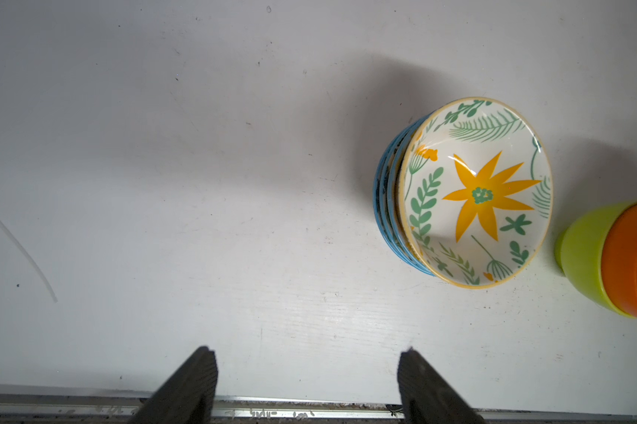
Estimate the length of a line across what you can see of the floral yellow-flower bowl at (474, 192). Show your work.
Actual span ≈ 12.1 cm
Edge pixels: (450, 103), (500, 282)
Span in the image = √((500 - 450)² + (282 - 103)²) = 186 px
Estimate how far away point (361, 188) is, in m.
0.253
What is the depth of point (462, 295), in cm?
27.9
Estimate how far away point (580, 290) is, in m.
0.269
